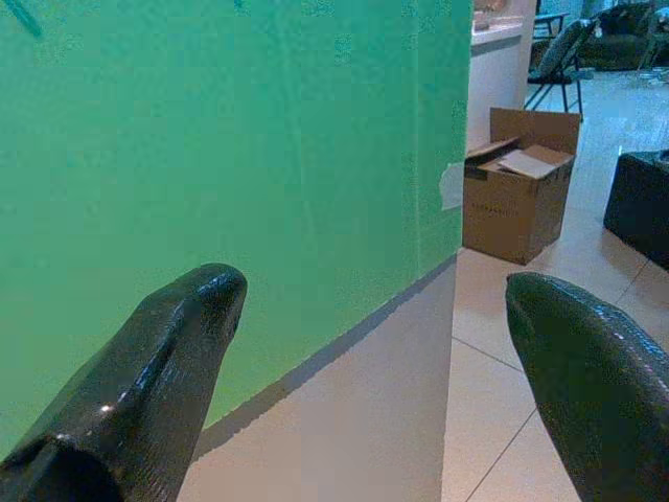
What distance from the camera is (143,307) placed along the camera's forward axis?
0.245ft

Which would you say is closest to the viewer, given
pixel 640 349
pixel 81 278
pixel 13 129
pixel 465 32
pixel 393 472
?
pixel 640 349

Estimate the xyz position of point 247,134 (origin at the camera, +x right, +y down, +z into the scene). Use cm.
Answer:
(-5.2, -6.6, 23.6)

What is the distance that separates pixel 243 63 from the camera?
22.2cm

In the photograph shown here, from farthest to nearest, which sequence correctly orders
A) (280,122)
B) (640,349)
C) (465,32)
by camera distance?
(465,32) > (280,122) > (640,349)

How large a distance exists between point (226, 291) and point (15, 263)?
144 mm

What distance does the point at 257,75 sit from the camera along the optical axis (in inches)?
9.06

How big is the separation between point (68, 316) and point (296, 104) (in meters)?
0.166

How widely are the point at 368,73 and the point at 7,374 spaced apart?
26.1 centimetres

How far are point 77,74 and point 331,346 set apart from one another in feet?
0.848

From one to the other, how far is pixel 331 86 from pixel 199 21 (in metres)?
0.091

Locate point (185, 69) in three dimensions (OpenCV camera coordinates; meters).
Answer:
(-0.075, -0.088, 0.203)

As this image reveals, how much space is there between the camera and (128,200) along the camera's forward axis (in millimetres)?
203

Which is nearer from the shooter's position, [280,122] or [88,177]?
[88,177]

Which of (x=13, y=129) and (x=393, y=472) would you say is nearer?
(x=13, y=129)

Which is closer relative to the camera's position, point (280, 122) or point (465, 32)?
point (280, 122)

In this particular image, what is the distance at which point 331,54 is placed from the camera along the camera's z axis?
260mm

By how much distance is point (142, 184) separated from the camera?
0.205 meters

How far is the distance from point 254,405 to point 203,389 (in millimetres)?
251

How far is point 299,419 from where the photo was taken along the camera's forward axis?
359 mm

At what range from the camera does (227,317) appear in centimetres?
9.1

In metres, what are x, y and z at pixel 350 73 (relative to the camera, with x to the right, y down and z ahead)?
(0.007, -0.116, 0.274)

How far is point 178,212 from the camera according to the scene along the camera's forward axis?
222mm
